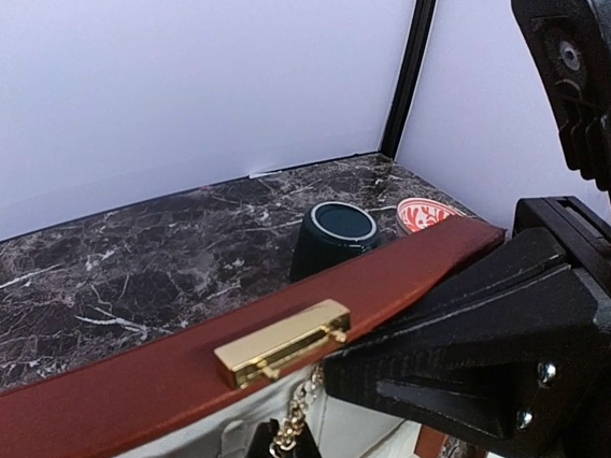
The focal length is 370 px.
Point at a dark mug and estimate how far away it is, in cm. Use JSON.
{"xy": [336, 239], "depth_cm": 34.9}
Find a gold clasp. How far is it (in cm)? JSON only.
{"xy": [282, 346], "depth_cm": 7.7}
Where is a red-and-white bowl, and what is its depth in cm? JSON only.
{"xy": [426, 212], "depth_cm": 49.7}
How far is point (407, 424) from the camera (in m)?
0.179
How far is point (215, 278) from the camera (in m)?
0.405
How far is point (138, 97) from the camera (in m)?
0.442
